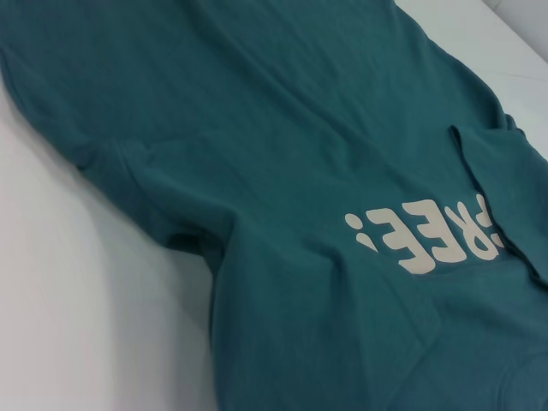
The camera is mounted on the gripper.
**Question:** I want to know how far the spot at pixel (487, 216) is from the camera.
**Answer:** Around 429 millimetres.

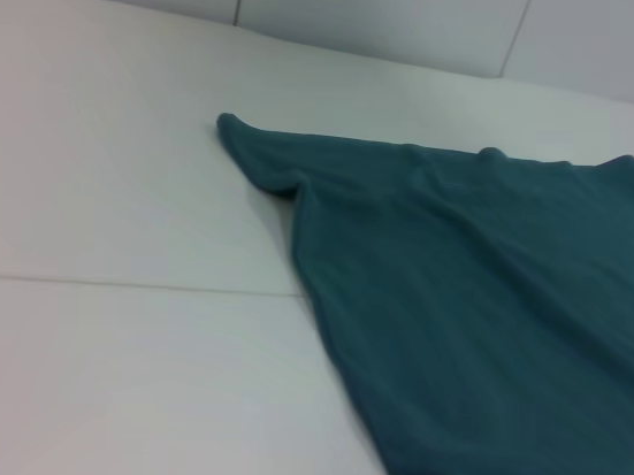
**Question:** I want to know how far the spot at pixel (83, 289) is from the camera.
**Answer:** Around 352 millimetres.

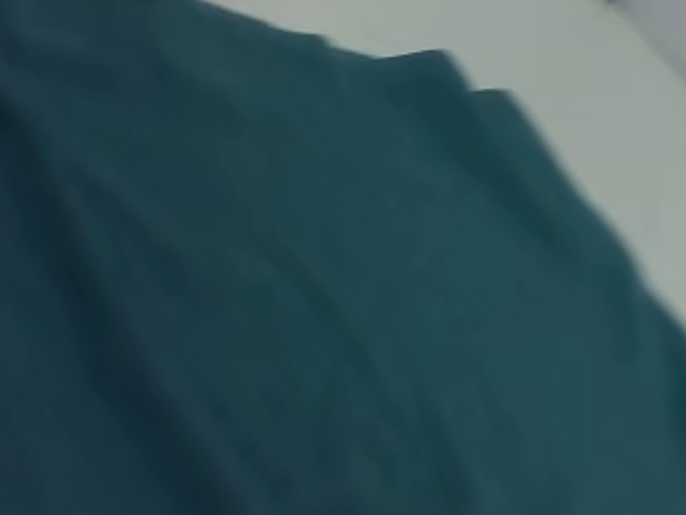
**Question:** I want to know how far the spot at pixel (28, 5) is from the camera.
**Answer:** Around 540 millimetres.

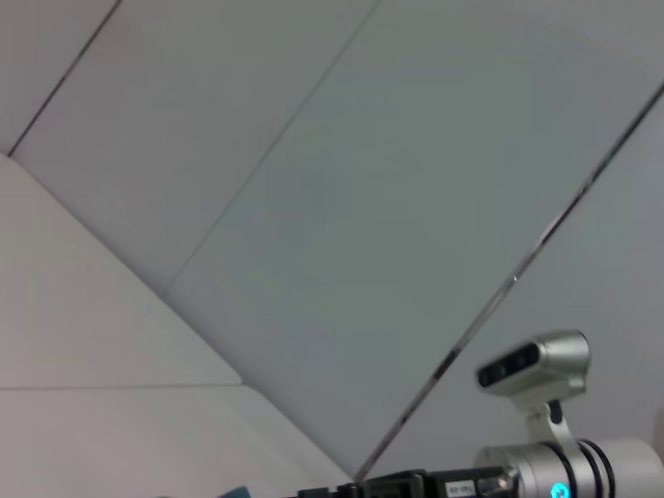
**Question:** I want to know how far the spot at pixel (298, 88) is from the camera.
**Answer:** Around 895 millimetres.

